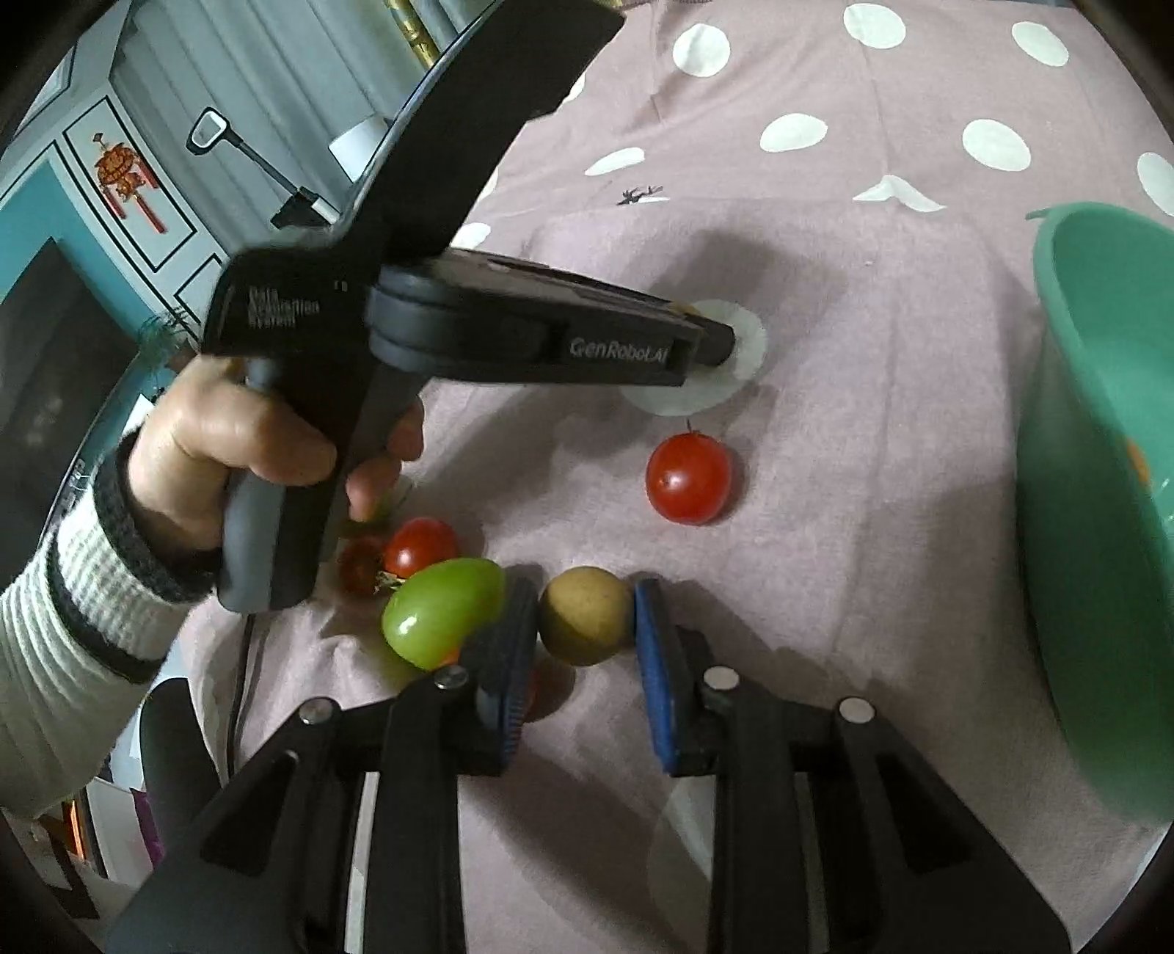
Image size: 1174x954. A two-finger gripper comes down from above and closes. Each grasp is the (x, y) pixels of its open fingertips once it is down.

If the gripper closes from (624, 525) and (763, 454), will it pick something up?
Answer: Yes

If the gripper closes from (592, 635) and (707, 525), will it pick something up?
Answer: No

